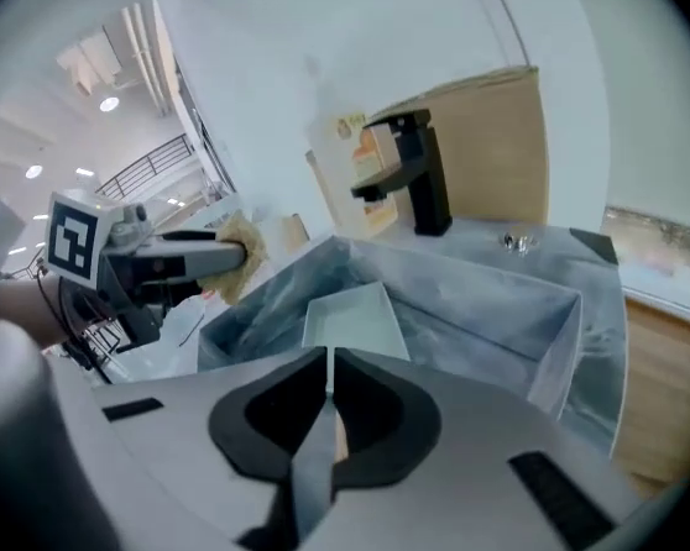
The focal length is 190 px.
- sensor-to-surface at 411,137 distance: 7.4 in
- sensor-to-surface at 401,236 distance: 11.8 in
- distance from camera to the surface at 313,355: 4.0 in
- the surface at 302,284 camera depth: 15.8 in
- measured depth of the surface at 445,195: 9.6 in
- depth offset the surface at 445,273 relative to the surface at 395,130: 1.8 in
